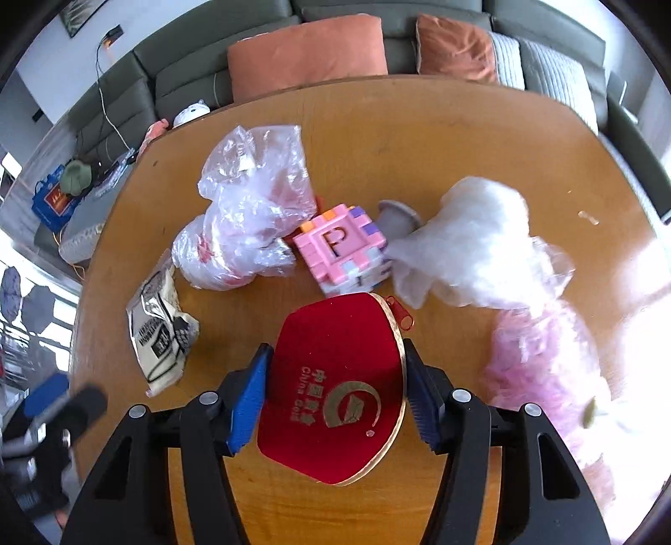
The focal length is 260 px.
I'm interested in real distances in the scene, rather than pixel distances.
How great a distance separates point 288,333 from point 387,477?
98mm

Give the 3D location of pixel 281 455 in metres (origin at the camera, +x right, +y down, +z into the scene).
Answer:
(-0.024, 0.077, 0.093)

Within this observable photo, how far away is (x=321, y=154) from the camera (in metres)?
0.207

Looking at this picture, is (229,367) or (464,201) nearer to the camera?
(464,201)

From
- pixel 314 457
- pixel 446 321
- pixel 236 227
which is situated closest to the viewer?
pixel 314 457

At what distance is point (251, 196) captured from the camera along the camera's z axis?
0.112 metres

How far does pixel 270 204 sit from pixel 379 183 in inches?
3.99

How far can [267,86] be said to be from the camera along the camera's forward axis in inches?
26.09

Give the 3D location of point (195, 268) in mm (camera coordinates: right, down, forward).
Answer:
(-81, -8, 133)

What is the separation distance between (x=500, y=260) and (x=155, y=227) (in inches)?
11.32

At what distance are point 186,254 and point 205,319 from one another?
0.053 metres

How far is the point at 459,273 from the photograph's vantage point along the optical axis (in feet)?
0.326

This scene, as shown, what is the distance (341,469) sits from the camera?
88 mm

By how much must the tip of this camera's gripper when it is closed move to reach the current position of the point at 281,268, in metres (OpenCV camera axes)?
(-0.030, -0.044, 0.004)

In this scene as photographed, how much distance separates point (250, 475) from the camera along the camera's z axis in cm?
11.8

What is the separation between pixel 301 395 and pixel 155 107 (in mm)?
1421

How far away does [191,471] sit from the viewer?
1.66 inches

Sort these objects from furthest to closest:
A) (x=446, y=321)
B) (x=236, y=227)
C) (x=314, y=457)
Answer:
1. (x=446, y=321)
2. (x=236, y=227)
3. (x=314, y=457)

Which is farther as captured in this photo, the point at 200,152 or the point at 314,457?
the point at 200,152

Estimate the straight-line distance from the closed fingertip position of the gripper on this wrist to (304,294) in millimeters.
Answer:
46

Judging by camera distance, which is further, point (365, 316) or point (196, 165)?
point (196, 165)

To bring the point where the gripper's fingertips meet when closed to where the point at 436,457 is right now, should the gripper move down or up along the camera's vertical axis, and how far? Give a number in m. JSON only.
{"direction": "down", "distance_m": 0.059}

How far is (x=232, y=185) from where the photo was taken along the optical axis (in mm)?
109

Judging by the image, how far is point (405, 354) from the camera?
9.7cm

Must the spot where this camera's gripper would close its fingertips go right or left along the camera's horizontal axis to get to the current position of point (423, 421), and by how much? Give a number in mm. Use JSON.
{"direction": "right", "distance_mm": 30}

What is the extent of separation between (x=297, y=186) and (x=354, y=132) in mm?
142

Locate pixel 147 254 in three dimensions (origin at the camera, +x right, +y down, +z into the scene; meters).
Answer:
(-0.183, -0.028, 0.200)
